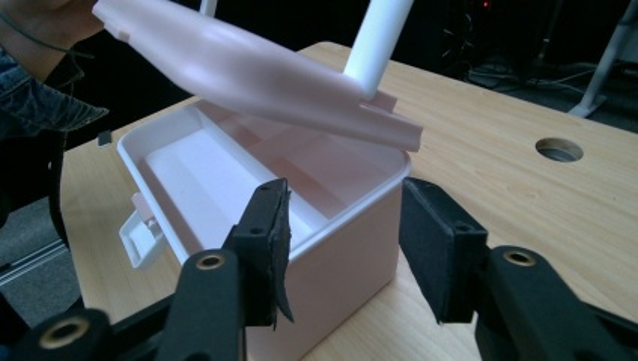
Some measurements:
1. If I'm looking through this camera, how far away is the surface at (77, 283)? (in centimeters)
Close to 118.4 cm.
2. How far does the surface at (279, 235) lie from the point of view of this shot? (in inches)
The depth is 3.1 in.
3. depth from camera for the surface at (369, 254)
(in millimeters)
Depth: 235 mm.
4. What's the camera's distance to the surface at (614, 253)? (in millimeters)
It's about 289 mm away.
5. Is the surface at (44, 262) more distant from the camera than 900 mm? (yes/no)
yes
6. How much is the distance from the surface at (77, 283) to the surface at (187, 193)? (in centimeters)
I get 125.8 cm.
